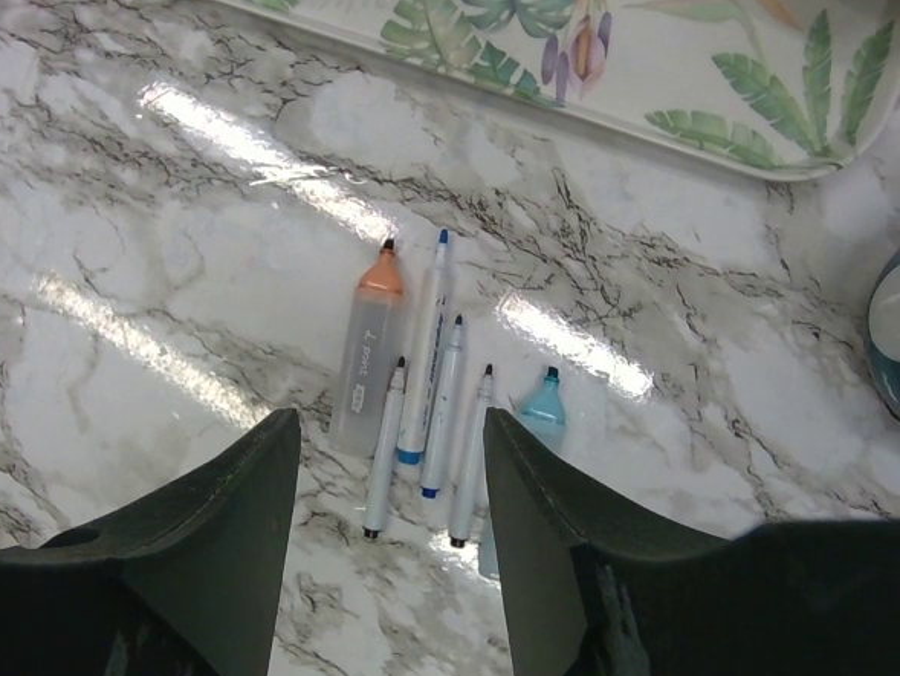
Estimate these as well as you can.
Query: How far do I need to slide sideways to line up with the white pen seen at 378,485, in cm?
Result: Left by 1.1 cm.
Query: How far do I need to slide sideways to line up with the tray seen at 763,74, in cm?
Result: Right by 16.8 cm.
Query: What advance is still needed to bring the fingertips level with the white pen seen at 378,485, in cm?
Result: 5.3 cm.
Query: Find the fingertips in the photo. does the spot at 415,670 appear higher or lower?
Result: Lower.
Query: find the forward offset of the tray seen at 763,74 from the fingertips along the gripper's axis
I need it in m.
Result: 0.189 m.
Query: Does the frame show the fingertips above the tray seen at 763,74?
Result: No.
